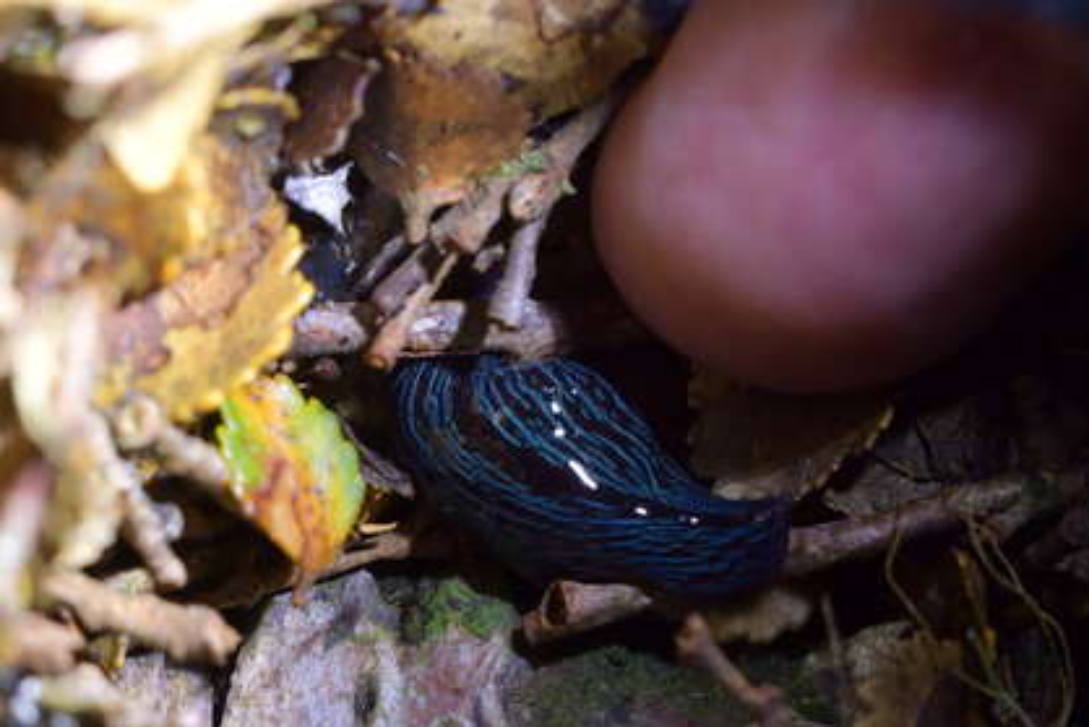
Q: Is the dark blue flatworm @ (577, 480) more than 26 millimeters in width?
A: No.
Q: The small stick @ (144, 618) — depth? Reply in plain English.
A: The small stick @ (144, 618) lies at roughly 80 millimeters from the camera.
